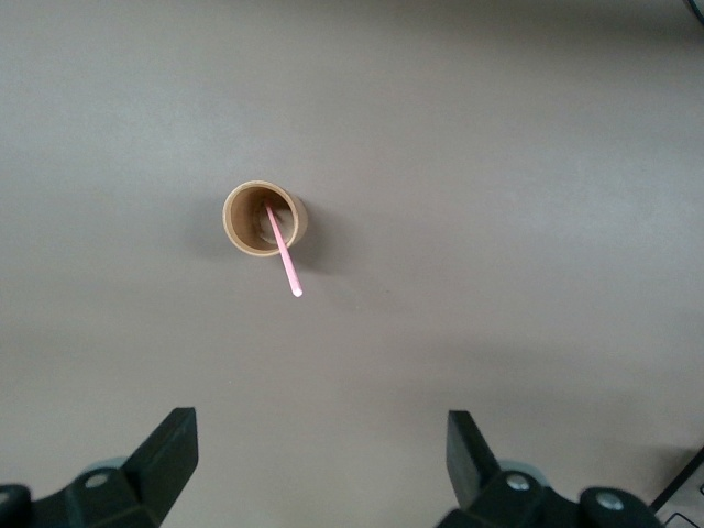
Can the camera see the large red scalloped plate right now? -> No.
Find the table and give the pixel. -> (320,455)
